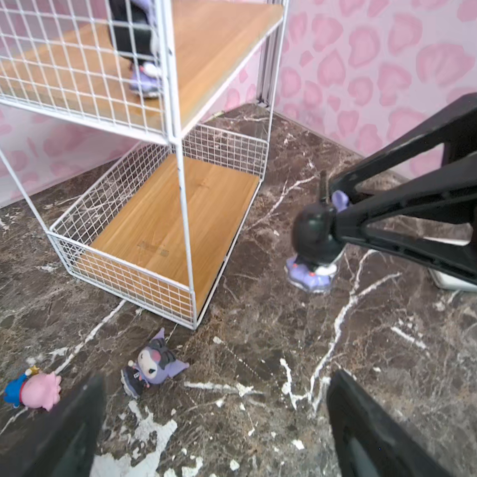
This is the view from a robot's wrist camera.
Q: To make the pink tiny toy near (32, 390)'s bounding box enclose the purple figurine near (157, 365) as well, do you extend it on the left or right side?
A: right
Q: A lid slides in horizontally and hides the purple figurine only after hiding the pink tiny toy. From which side of the image does it enter: right or left?
A: left
